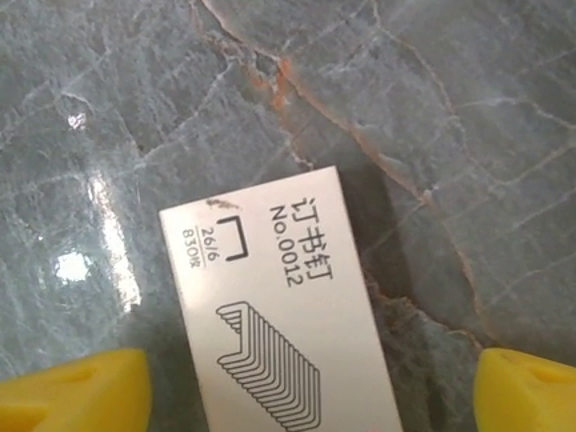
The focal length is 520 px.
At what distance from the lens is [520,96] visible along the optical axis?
0.309ft

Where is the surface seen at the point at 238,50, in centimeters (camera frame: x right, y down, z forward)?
(-1.0, -3.3, 10.1)

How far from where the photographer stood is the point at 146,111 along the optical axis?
0.340ft

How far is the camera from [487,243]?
0.313 feet

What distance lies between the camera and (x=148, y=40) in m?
0.10

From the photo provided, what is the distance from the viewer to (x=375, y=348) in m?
0.08

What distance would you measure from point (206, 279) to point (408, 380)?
1.68 inches

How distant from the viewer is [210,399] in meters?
0.09

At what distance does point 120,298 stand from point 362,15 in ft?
0.24

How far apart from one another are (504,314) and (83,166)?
86 mm

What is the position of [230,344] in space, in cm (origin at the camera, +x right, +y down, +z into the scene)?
(-0.9, 2.1, 8.7)

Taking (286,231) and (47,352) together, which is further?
(47,352)

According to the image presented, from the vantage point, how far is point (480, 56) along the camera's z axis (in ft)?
0.31

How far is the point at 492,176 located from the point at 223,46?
2.27 inches

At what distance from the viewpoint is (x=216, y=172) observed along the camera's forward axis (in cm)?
10.2

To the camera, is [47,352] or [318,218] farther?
[47,352]

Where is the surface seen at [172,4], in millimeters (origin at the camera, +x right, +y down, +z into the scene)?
(-23, -42, 102)

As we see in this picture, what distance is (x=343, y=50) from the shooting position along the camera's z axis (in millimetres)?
98

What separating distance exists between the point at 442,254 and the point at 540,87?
36 mm

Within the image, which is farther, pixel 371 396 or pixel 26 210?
pixel 26 210

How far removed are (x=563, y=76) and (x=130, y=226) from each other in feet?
0.29
